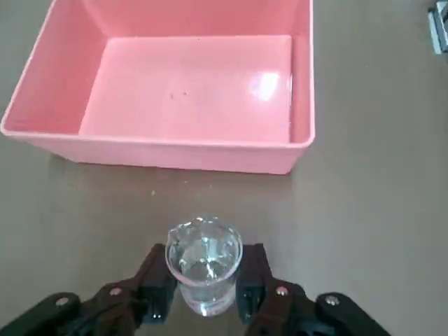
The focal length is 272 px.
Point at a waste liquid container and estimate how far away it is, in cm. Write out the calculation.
Position in the image: (188, 151)
Edge pixels: (16, 87), (314, 87)
Apparent span = 314 - 16 = 298 px
Real span: about 31.6 cm
Depth = focal length * real span / apparent span = 272 * 31.6 / 298 = 28.8 cm
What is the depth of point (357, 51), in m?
0.385
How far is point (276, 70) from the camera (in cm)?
38.7
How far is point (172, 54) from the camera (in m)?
0.418
